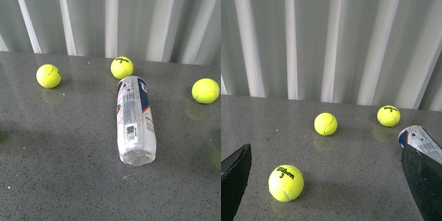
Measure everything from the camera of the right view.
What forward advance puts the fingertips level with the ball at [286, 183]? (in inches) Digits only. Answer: 5.7
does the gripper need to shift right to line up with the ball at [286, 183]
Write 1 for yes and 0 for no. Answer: 0
